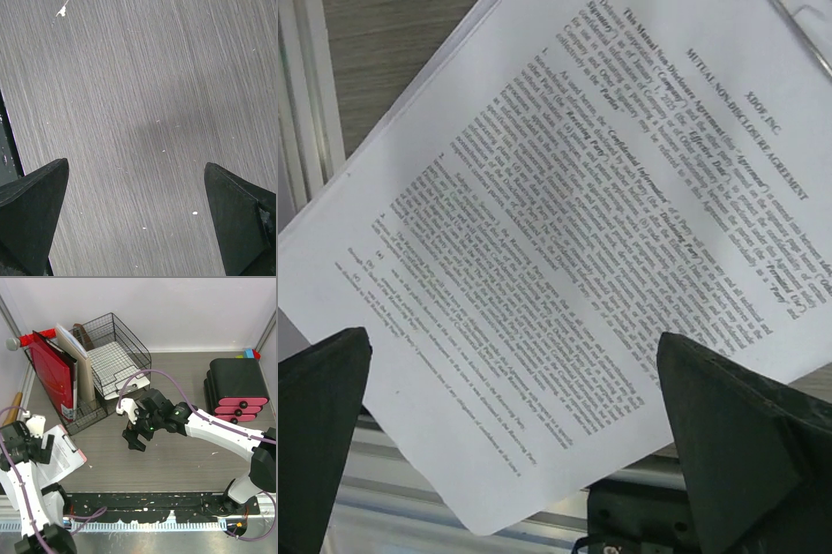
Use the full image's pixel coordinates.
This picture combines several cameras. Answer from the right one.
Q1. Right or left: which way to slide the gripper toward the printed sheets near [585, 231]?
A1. Right for the printed sheets near [585, 231].

